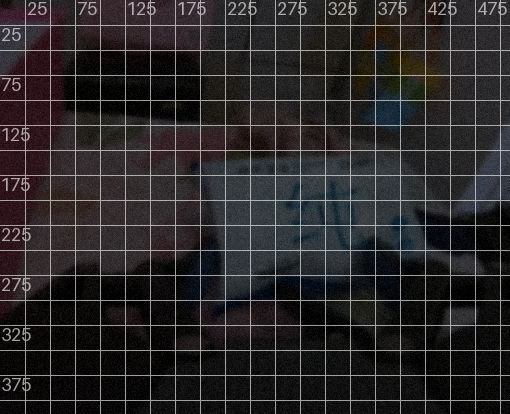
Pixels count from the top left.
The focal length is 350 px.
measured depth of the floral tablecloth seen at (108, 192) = 25.6 centimetres.
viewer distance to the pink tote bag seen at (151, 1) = 65.4 centimetres.
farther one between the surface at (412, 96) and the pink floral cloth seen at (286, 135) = The surface at (412, 96).
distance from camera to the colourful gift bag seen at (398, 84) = 66.5 centimetres.
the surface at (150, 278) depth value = 9.3 centimetres.
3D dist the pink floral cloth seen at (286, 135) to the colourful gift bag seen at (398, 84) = 53.1 centimetres.
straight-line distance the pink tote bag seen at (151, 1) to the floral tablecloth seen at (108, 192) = 60.6 centimetres.
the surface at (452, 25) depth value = 60.9 centimetres.
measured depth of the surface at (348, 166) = 16.6 centimetres.
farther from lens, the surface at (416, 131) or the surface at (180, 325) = The surface at (416, 131).
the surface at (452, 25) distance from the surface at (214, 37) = 62.6 centimetres.
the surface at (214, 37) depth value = 87.8 centimetres.
